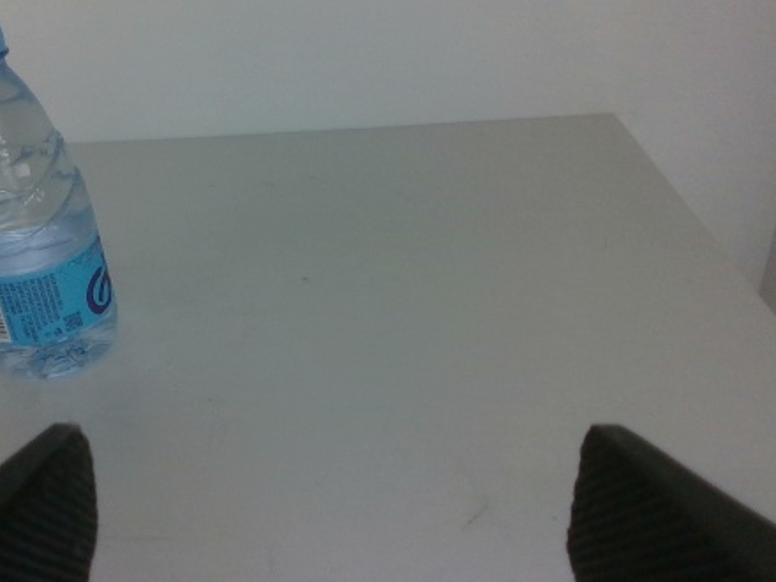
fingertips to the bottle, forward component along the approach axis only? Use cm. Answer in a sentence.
Along where the gripper points, the separation between its tips and the bottle is 22.5 cm.

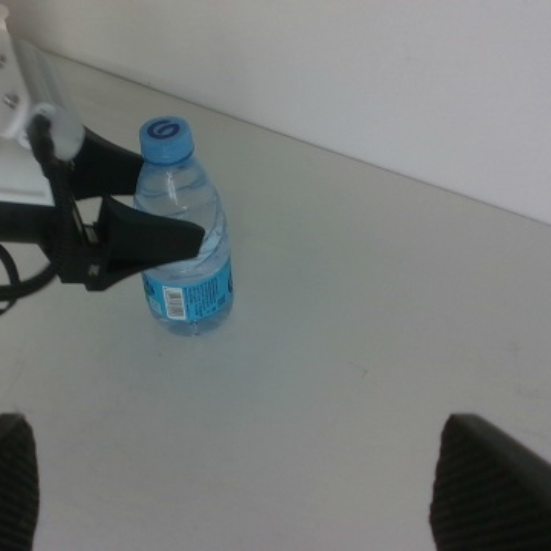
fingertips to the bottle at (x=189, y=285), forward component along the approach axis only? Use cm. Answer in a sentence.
Along where the gripper points, the separation between its tips and the bottle is 33.8 cm.

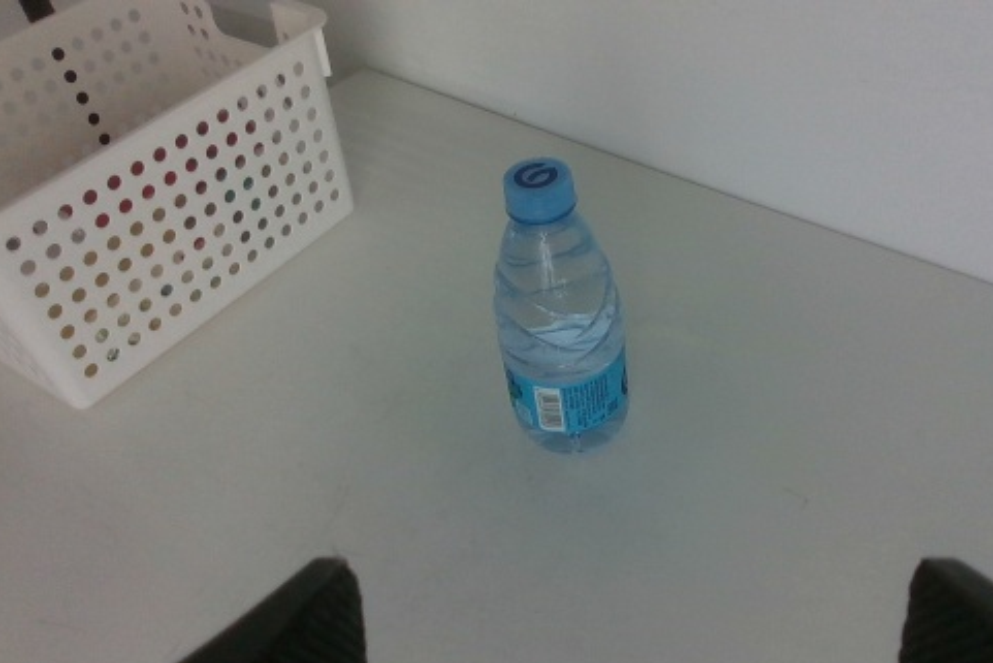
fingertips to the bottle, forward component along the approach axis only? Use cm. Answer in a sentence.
Along where the gripper points, the separation between its tips and the bottle is 32.7 cm.

